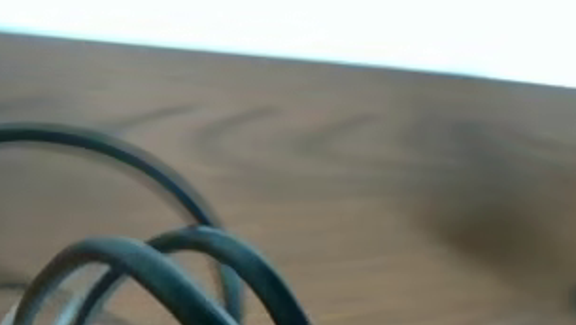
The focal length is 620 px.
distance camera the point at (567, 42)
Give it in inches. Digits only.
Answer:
29.3
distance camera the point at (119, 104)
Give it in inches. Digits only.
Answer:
20.6
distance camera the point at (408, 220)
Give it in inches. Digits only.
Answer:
23.5
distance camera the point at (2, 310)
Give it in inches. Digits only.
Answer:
16.1
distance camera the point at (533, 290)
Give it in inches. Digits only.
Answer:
24.6
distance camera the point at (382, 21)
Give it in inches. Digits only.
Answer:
24.9
